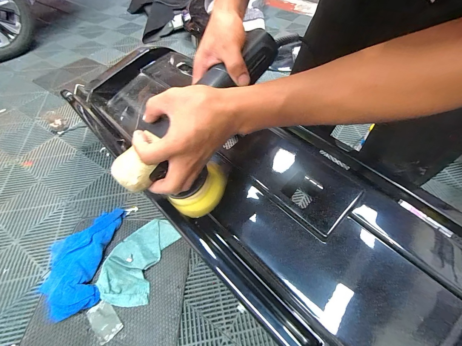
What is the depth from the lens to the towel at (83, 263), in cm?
76.8
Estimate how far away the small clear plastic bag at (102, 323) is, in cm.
68.0
